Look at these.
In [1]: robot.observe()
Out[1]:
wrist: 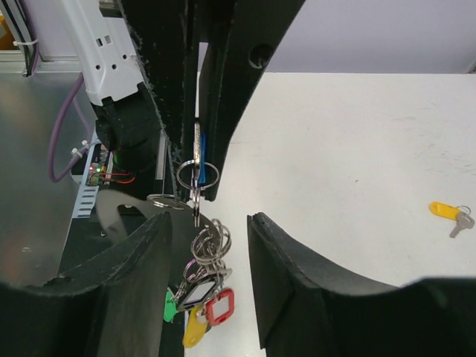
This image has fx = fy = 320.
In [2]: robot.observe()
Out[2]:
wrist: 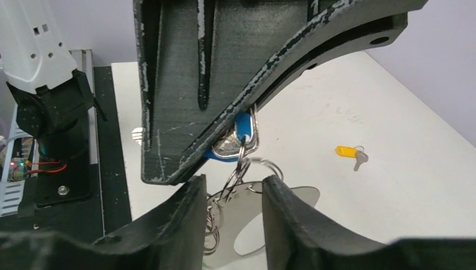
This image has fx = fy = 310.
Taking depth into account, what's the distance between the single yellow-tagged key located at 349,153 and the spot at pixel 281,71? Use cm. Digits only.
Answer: 50.1
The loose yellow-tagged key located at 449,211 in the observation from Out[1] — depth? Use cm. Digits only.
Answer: 51.0
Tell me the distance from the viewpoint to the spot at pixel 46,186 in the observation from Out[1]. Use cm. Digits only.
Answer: 48.1
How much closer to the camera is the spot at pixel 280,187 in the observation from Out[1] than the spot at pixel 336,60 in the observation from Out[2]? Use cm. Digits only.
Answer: 32.3
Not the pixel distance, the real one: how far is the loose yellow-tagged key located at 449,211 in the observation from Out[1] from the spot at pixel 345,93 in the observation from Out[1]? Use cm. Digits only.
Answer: 29.7
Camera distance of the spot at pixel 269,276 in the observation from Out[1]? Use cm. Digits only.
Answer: 9.5
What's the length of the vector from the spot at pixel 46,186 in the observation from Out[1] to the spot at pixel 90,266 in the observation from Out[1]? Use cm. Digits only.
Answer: 47.8
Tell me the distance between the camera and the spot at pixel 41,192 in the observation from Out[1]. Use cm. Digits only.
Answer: 47.3
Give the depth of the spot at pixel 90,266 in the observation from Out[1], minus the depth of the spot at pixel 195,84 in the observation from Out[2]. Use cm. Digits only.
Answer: -3.6
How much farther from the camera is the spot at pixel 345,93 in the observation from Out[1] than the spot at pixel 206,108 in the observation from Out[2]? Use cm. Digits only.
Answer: 56.0
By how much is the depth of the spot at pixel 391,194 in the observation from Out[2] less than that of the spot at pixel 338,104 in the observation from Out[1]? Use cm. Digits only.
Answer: 13.7
